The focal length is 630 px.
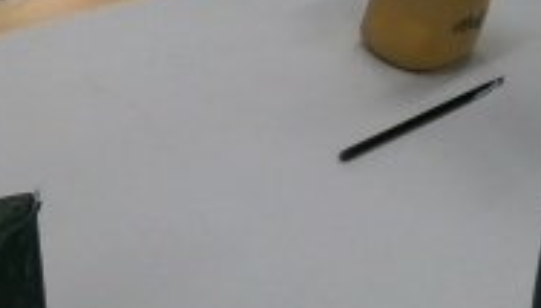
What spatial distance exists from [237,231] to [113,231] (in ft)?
0.193

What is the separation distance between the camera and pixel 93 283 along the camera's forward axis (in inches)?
10.43

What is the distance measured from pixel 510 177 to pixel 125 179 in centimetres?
20.8

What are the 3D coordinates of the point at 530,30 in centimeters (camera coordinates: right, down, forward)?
(19.6, -9.3, 49.3)

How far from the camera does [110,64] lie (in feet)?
1.331

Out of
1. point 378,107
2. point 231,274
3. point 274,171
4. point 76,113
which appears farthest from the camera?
point 378,107

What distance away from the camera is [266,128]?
366mm

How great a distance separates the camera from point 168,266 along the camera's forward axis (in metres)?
0.277

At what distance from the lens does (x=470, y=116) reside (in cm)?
39.4

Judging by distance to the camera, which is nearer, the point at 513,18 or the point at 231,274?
the point at 231,274

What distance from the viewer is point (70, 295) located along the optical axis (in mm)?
259

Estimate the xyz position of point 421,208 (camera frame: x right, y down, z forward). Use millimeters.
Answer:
(76, 28, 322)

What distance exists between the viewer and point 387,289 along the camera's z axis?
27.9 cm

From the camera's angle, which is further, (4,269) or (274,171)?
(274,171)

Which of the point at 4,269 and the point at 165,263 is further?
the point at 165,263

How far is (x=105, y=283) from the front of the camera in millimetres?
265

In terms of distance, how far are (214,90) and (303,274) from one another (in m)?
0.154

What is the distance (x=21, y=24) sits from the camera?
1.573 feet

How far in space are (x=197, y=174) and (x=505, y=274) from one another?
0.157 meters

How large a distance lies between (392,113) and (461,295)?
140 mm

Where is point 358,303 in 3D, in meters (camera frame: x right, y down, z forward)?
(0.037, 0.065, 0.271)

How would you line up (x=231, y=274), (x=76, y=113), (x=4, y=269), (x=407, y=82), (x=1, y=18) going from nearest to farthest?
(x=4, y=269) → (x=231, y=274) → (x=76, y=113) → (x=407, y=82) → (x=1, y=18)

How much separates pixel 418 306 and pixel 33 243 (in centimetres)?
21.4
